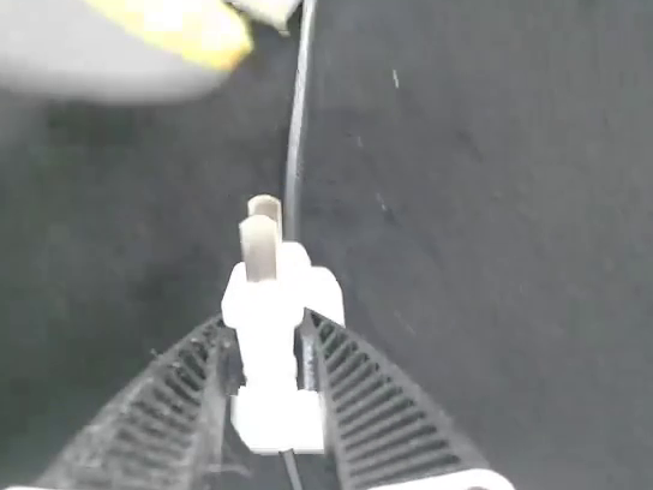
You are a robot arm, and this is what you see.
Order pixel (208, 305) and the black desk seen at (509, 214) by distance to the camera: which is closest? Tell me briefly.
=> Pixel (208, 305), I think.
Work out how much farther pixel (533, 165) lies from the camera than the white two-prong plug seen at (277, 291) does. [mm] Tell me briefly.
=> About 95 millimeters further away.
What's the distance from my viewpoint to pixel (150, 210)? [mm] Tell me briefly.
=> Depth: 168 millimeters.
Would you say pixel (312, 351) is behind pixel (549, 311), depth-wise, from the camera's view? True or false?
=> false
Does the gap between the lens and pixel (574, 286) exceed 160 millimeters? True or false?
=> true
